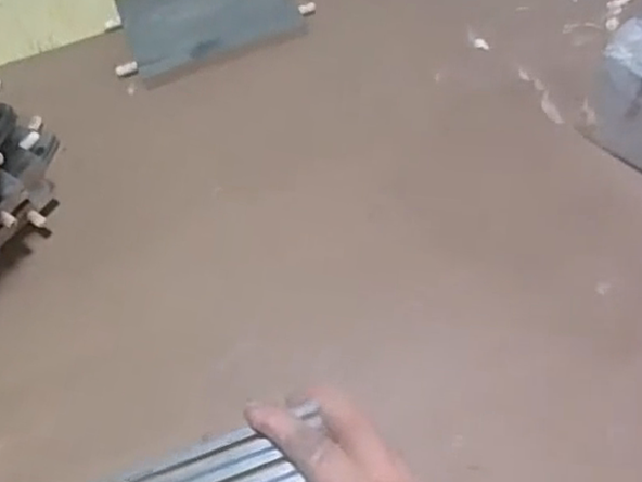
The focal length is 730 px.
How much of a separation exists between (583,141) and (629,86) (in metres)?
0.080

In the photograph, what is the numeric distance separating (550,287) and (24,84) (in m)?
0.484

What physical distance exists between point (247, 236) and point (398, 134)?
0.150m

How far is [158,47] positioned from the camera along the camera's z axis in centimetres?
64.5

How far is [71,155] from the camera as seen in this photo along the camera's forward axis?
0.615 m

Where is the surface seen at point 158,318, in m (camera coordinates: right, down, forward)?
(-0.119, 0.056, 0.538)

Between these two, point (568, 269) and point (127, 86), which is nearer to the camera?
point (568, 269)

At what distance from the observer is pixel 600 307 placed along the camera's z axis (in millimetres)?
510

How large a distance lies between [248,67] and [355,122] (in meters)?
0.111

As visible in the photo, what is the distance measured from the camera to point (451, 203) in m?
0.564

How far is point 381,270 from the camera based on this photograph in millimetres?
543

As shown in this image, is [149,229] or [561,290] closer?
[561,290]

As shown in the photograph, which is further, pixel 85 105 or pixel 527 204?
pixel 85 105

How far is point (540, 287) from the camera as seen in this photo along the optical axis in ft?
1.714

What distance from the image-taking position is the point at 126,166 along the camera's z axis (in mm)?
604

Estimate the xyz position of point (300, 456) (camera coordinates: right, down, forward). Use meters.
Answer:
(-0.010, 0.101, 0.349)

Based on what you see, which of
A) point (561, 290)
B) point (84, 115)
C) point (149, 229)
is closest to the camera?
point (561, 290)

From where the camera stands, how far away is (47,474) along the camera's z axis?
0.492m

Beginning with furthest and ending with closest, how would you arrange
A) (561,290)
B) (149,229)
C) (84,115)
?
(84,115) > (149,229) > (561,290)

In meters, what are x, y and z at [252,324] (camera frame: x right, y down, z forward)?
(-0.050, 0.059, 0.534)

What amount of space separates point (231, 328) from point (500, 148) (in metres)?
0.255

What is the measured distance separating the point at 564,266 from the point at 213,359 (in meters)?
0.260

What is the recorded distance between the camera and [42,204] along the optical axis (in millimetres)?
573
